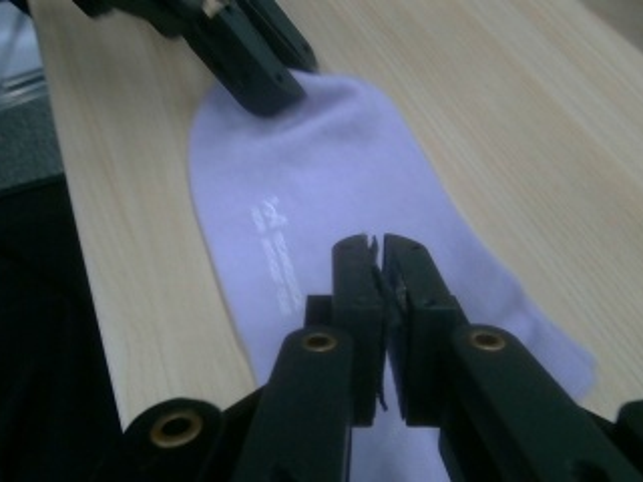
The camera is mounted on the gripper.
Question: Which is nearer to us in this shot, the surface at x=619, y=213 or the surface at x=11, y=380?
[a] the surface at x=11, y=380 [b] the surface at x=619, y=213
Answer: b

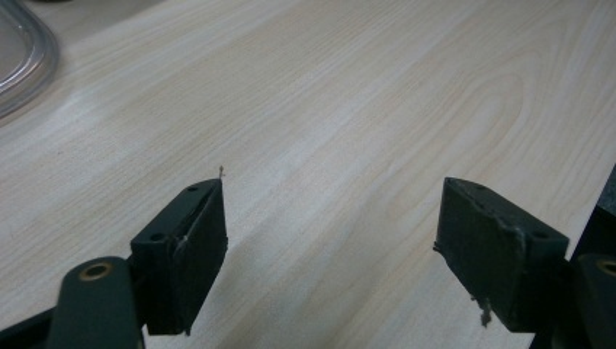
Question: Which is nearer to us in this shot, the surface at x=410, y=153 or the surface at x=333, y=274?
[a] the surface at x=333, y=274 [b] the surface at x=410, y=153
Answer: a

